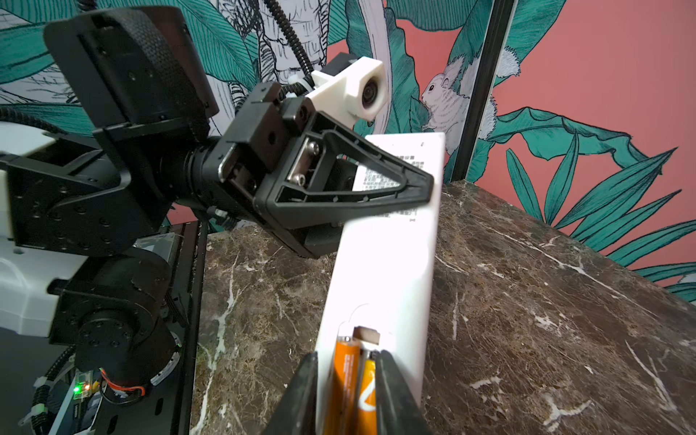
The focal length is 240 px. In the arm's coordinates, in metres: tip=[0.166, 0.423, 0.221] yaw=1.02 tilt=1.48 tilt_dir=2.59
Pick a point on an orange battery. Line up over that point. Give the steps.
Orange battery: pixel (346, 355)
Where the gripper would land: (342, 368)
Offset right in the picture ≈ 0.001 m
Offset up in the picture ≈ 0.004 m
Picture right, in the arm's axes = (cos(yaw), sin(yaw)) = (cos(1.02), sin(1.02)) = (0.523, 0.852)
Picture up, in the arm's axes = (-sin(yaw), cos(yaw)) = (-0.852, 0.523)
Move = offset right · picture right + offset up · picture up = 0.001 · (0.523, 0.852) + 0.004 · (-0.852, 0.523) = (-0.003, 0.003) m
Goal = tip + move = (0.166, 0.423) + (-0.003, 0.003) = (0.163, 0.426) m
Length of the move = √((-0.003)² + 0.003²) = 0.004 m
Lined up before moving (within 0.02 m)? 0.004 < 0.02, so yes
